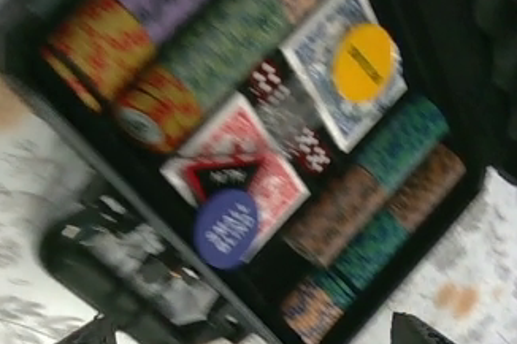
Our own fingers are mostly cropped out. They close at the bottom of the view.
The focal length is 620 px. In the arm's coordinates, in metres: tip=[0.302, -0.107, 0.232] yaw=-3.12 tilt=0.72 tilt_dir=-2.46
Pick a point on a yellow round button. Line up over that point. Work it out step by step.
Yellow round button: pixel (365, 57)
Going straight down, the gripper lands at: (1, 135)
Error right in the image ≈ 0.211 m
Error up in the image ≈ 0.025 m
Image right, in the arm's axes = (cos(yaw), sin(yaw)) = (cos(-3.12), sin(-3.12)) = (-1.000, -0.022)
Image up, in the arm's axes = (-sin(yaw), cos(yaw)) = (0.022, -1.000)
Move = error right × image right + error up × image up = 0.211 × (-1.000, -0.022) + 0.025 × (0.022, -1.000) = (-0.210, -0.030) m
Goal = tip + move = (0.302, -0.107) + (-0.210, -0.030) = (0.092, -0.137) m
Length of the move = √((-0.210)² + (-0.030)²) = 0.212 m
Lined up before the move (within 0.02 m)? 0.212 ≥ 0.02, so no
